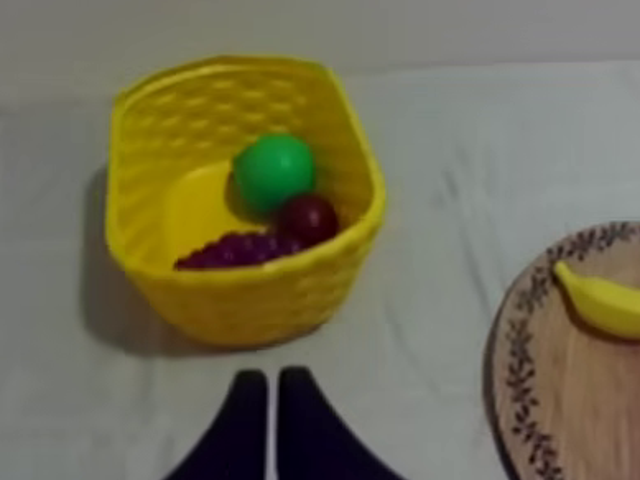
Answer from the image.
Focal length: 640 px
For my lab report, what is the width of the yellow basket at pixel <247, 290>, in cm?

roughly 19.1cm

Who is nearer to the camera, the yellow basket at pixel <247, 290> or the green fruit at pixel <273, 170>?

the yellow basket

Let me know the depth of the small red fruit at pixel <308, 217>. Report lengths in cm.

roughly 49.9cm

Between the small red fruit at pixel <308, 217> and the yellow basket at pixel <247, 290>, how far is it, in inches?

roughly 5.2in

